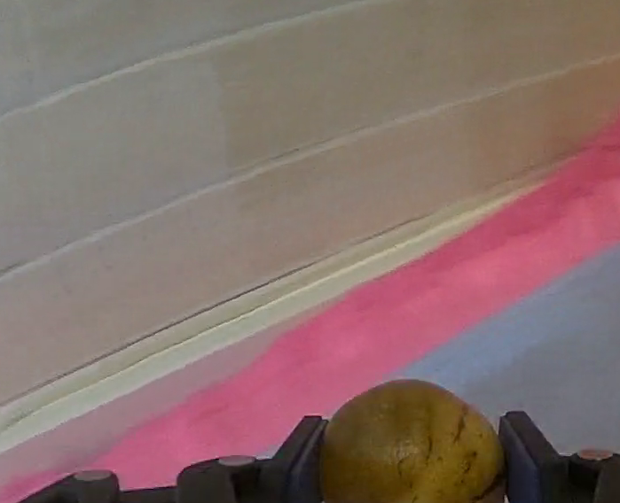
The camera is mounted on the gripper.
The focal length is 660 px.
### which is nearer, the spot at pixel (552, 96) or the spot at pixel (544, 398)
The spot at pixel (544, 398)

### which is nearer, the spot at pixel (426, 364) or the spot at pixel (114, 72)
The spot at pixel (114, 72)

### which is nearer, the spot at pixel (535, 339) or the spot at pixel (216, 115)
The spot at pixel (216, 115)

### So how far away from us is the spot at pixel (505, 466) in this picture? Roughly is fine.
5 inches

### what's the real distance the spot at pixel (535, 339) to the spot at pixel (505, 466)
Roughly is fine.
10 inches

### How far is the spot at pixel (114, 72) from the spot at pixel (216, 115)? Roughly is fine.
2 inches

